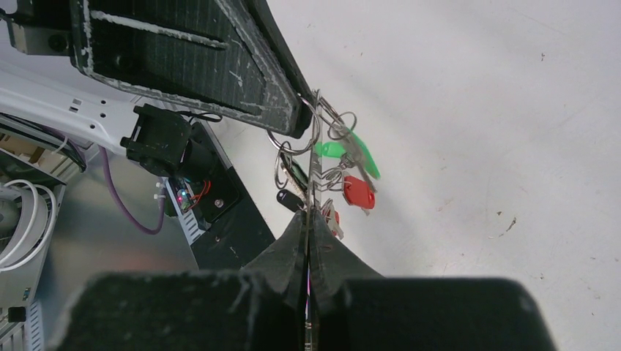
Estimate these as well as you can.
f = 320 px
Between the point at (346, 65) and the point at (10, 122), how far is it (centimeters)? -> Approx. 64.3 cm
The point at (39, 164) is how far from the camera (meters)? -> Approx. 0.671 m
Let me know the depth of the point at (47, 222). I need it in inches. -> Approx. 24.6 in
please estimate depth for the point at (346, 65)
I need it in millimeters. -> Approx. 498 mm
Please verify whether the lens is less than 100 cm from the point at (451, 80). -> Yes
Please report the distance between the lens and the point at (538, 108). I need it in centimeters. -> Approx. 36.2 cm
